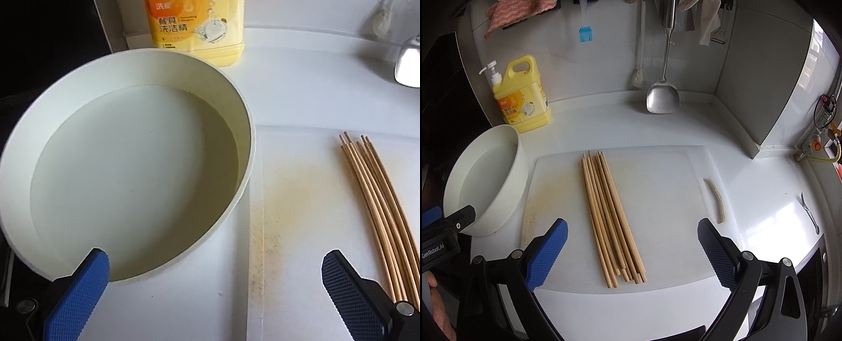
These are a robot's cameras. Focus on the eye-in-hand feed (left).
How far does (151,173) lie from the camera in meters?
0.284

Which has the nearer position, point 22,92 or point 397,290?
point 397,290

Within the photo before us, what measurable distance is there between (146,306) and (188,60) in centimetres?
27.9

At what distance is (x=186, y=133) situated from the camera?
309 millimetres

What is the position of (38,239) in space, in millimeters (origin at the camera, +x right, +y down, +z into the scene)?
(-192, 76, 246)

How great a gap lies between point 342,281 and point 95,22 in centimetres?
40.6

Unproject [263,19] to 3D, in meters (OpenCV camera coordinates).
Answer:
(0.089, -0.260, 0.397)

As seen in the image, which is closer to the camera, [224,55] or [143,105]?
[143,105]

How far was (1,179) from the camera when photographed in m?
0.230

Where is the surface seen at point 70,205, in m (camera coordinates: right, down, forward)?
(-0.158, 0.038, 0.269)

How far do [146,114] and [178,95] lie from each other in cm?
5.0

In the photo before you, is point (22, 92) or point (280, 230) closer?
point (280, 230)

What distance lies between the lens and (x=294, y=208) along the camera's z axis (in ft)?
0.873

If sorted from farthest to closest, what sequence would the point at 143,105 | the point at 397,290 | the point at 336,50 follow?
1. the point at 336,50
2. the point at 143,105
3. the point at 397,290

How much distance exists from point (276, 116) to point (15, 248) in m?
0.340

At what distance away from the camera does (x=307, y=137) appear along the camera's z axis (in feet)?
1.025

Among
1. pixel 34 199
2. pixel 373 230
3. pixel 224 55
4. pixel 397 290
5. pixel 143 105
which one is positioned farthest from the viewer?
pixel 224 55

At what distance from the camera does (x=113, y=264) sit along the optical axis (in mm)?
233

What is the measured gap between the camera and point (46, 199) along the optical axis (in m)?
0.273

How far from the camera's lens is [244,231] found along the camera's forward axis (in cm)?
26.6

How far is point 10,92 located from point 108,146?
316 millimetres

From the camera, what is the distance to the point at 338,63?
1.338 feet

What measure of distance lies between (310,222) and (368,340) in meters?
0.204
